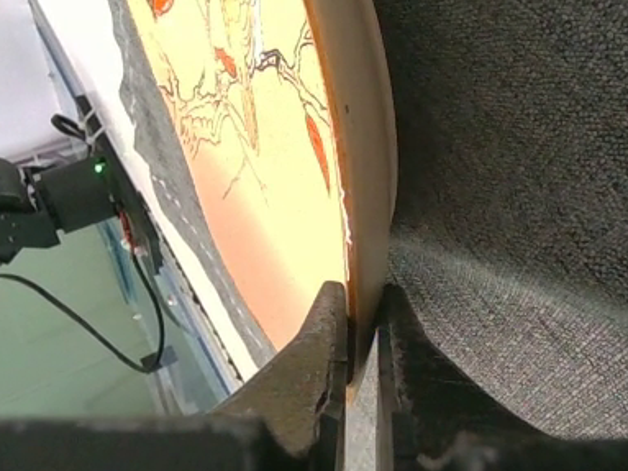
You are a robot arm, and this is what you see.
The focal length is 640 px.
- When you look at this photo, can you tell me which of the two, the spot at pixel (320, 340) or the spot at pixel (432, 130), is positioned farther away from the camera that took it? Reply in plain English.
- The spot at pixel (432, 130), it's more distant.
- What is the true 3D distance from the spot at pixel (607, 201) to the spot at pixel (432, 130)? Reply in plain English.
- Roughly 0.05 meters in a straight line.
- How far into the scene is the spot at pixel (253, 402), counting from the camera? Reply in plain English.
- 0.08 meters.
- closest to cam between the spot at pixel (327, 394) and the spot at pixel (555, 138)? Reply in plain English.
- The spot at pixel (327, 394), I think.
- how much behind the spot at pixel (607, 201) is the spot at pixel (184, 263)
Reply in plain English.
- Depth difference is 0.41 meters.
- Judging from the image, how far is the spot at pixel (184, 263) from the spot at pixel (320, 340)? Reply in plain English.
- Just about 0.43 meters.
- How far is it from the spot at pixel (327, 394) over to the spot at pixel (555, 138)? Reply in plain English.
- Looks like 0.06 meters.
